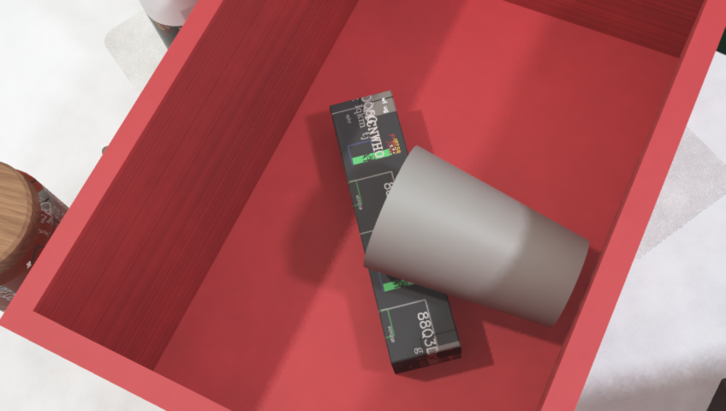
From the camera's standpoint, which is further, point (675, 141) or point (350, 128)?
point (350, 128)

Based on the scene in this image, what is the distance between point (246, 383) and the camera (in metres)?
0.557

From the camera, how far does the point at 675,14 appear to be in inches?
22.43

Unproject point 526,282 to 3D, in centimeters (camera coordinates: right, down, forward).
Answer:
(8.9, 4.2, 47.1)

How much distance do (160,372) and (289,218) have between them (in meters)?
0.133

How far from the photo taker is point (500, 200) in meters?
0.484

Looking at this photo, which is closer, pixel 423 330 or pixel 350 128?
pixel 423 330

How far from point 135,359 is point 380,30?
29.6 centimetres

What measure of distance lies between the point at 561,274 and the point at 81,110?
386 mm

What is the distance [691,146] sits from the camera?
23.10 inches

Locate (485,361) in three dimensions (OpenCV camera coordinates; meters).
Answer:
(0.078, 0.099, 0.545)

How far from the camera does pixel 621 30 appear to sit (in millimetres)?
610

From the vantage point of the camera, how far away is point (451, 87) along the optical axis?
0.620 m

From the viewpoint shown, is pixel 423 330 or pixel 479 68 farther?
pixel 479 68

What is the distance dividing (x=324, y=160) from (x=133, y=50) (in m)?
0.184

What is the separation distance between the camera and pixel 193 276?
570 millimetres

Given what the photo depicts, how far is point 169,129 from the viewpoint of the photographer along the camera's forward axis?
1.530ft
